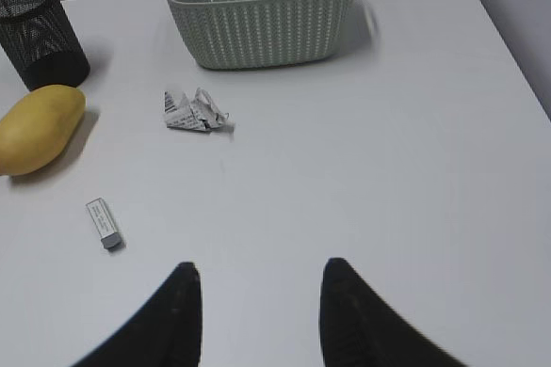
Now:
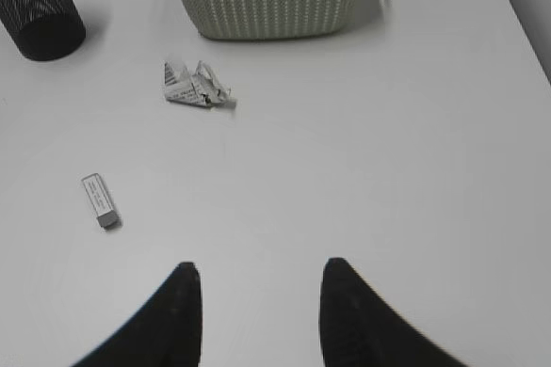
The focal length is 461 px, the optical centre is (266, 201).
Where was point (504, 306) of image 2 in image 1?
[504, 310]
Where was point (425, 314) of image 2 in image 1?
[426, 321]
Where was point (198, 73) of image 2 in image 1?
[196, 100]
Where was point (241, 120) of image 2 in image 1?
[240, 142]
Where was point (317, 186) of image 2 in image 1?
[315, 202]
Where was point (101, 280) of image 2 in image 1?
[105, 300]
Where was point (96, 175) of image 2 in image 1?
[100, 199]
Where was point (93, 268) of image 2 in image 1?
[98, 288]
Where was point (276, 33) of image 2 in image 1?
[271, 61]
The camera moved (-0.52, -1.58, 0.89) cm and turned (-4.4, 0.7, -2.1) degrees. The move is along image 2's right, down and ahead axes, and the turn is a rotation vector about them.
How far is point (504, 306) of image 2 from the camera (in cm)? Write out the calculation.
Match in image 1: (504, 310)
Lens distortion: small
With the camera's turn undone = (504, 310) rotated by (4.4, -0.7, 2.1) degrees = (490, 281)
Disparity in y = 281 - 306 = -25 px
Pixels from centre = 281 - 201 = 80 px
Depth = (focal length * move down - pixels from centre * move ahead) / disparity = (461 * (-1.58) - 80 * 0.89) / (-25) = (-728.38 - 71.2) / (-25) = -799.58 / (-25) = 32.0 cm
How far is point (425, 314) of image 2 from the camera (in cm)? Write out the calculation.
Match in image 1: (426, 321)
Lens distortion: small
With the camera's turn undone = (426, 321) rotated by (4.4, -0.7, 2.1) degrees = (413, 289)
Disparity in y = 289 - 314 = -25 px
Pixels from centre = 289 - 201 = 88 px
Depth = (focal length * move down - pixels from centre * move ahead) / disparity = (461 * (-1.58) - 88 * 0.89) / (-25) = (-728.38 - 78.32) / (-25) = -806.7 / (-25) = 32.3 cm
